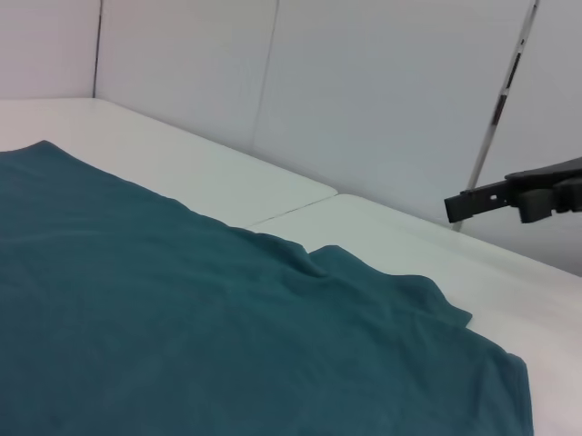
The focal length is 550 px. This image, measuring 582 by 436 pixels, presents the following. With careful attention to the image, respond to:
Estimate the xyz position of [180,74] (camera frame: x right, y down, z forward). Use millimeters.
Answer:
(-193, -273, 1026)

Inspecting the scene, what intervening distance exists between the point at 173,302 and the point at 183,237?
0.137m

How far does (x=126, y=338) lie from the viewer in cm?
41.1

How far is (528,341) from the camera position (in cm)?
54.3

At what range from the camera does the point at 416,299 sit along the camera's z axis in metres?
0.559

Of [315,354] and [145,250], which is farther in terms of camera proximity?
[145,250]

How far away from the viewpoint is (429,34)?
31.07 inches

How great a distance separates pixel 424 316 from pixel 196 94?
0.662 metres

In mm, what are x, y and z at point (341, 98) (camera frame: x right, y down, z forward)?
(89, -196, 879)

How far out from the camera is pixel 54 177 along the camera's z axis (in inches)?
26.42

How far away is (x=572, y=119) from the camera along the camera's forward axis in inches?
28.60

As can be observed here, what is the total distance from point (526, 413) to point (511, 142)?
449 mm

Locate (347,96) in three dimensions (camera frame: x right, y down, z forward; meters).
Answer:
(0.099, -0.197, 0.873)

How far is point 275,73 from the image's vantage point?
92.7 cm

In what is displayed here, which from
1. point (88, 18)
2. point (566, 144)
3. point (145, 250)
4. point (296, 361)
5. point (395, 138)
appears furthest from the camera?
point (88, 18)

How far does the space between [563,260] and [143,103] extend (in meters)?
0.783

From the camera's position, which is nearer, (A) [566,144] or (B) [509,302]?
(B) [509,302]

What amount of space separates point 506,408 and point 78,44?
97.3cm

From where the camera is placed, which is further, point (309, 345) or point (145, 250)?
point (145, 250)

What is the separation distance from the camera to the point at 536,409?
1.440 feet

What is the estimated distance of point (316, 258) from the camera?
59.7cm

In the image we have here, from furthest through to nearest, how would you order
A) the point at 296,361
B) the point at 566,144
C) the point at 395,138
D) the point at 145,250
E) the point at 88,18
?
the point at 88,18
the point at 395,138
the point at 566,144
the point at 145,250
the point at 296,361

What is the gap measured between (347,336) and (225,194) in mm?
342
